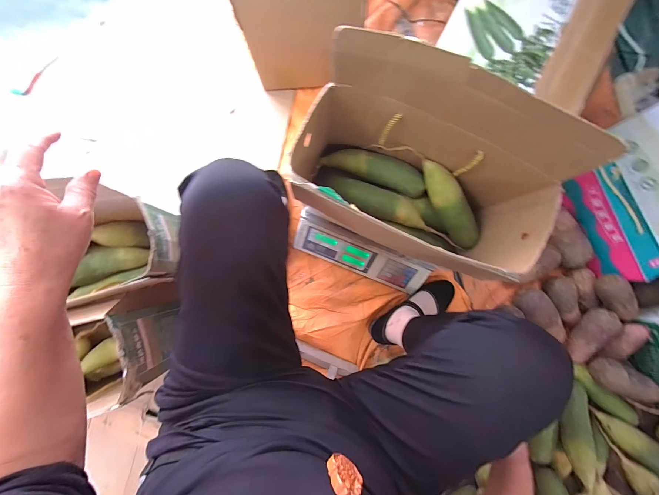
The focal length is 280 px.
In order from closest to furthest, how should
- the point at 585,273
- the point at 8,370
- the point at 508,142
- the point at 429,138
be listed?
the point at 8,370 → the point at 508,142 → the point at 429,138 → the point at 585,273

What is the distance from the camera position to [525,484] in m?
0.389

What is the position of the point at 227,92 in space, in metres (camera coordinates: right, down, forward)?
(-0.279, -0.423, 0.764)

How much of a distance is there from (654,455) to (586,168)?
75.4cm

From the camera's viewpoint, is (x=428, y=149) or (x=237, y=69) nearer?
(x=428, y=149)

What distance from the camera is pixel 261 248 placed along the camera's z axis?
1.059 feet

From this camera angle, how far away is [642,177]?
0.603 m

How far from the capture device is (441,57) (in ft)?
1.009

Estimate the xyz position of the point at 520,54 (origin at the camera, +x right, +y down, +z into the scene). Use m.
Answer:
(0.340, -0.344, 0.499)

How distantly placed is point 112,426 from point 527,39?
1.215 meters

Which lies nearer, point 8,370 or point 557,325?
point 8,370

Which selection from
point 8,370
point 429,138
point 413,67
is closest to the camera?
point 8,370

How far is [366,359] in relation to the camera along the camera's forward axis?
725 millimetres

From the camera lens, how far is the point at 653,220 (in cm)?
61.5

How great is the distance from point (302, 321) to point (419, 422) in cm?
39.6

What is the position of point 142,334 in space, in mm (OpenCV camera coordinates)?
(-340, 159, 510)

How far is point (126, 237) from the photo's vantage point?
1.919ft

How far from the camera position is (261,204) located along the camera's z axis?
0.315 m

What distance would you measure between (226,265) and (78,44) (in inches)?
35.93

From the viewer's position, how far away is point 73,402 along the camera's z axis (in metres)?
0.256

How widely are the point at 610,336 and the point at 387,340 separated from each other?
531 mm

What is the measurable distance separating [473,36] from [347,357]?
0.725m

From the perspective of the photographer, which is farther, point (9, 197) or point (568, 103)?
point (568, 103)
